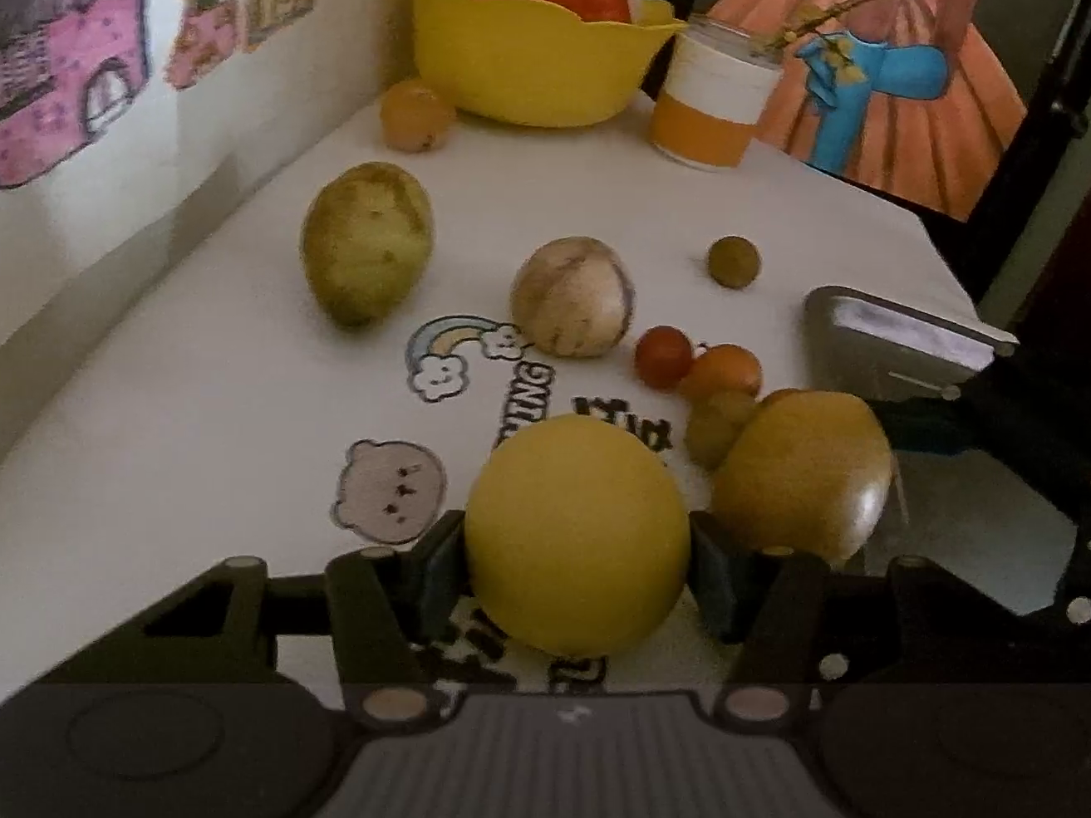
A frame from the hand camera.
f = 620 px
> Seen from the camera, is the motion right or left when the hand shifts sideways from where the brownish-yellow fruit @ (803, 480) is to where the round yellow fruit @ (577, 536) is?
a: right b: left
b
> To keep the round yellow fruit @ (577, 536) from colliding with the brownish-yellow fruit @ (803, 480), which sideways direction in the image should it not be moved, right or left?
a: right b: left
a
